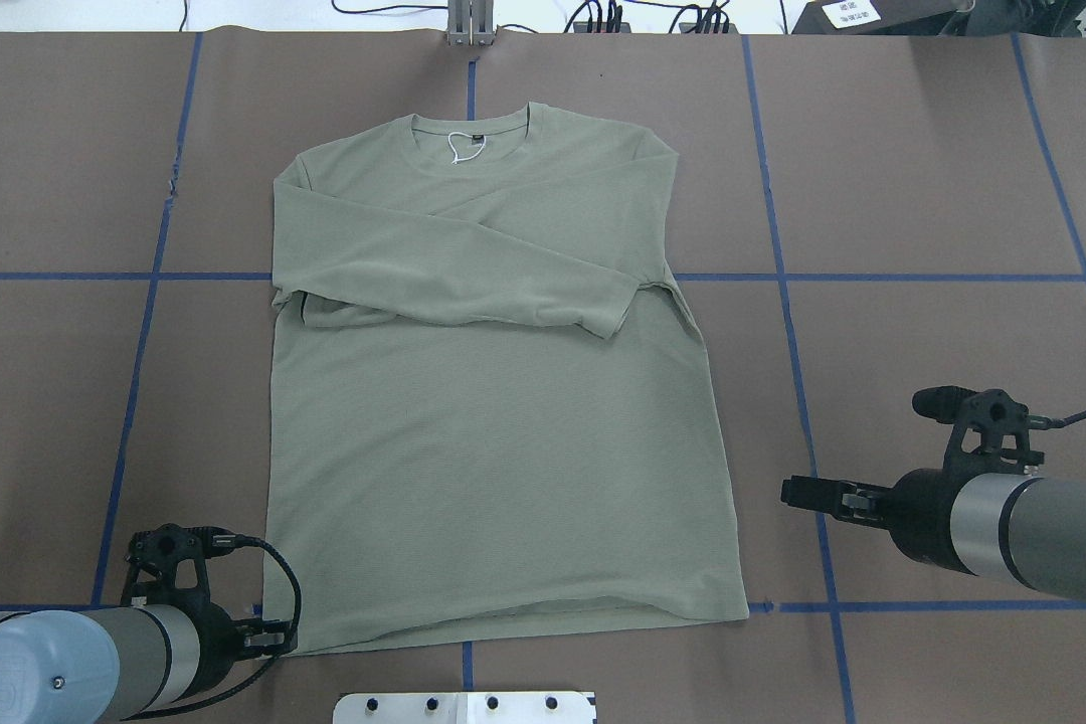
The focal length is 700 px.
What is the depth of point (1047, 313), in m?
0.894
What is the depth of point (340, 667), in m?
0.736
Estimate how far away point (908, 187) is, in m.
0.952
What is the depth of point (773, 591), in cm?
76.6
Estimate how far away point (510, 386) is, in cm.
84.8
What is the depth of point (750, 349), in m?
0.868
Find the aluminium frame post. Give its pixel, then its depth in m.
(470, 21), 0.990 m
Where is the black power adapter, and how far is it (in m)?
(818, 16), 1.115 m
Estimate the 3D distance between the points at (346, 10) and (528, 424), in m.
0.819
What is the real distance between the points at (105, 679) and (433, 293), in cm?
54.8
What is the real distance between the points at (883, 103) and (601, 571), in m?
0.778
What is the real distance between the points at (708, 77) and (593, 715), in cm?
85.8
